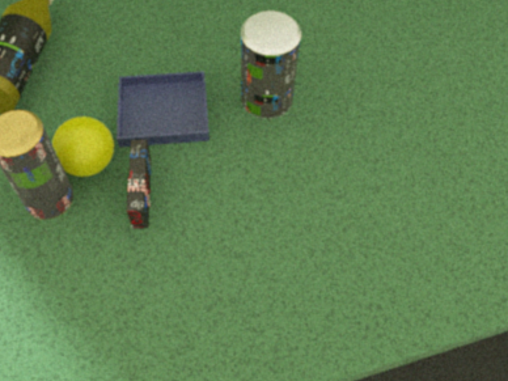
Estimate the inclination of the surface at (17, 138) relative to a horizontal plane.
0 deg
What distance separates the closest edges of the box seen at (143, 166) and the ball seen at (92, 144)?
2 centimeters
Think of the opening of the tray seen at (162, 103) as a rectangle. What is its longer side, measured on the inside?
10 centimeters
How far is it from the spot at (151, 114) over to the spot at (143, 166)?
11 centimeters
